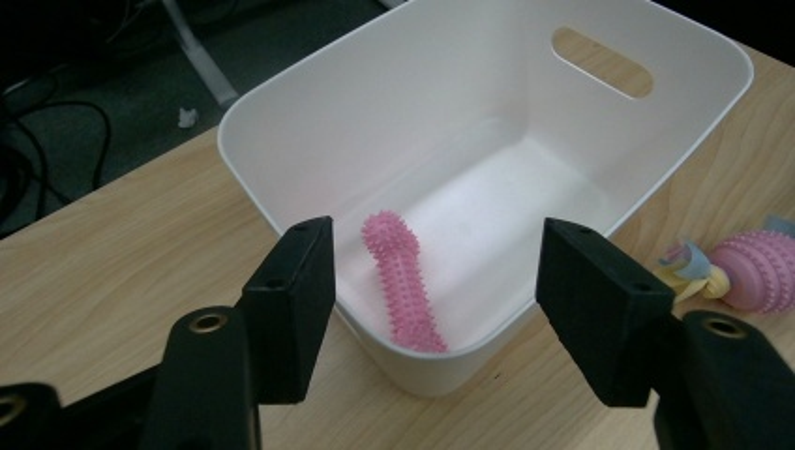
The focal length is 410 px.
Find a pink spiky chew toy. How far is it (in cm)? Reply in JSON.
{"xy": [390, 239], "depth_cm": 28.3}
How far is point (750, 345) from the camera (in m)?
0.060
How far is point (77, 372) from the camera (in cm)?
29.5
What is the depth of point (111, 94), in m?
1.456
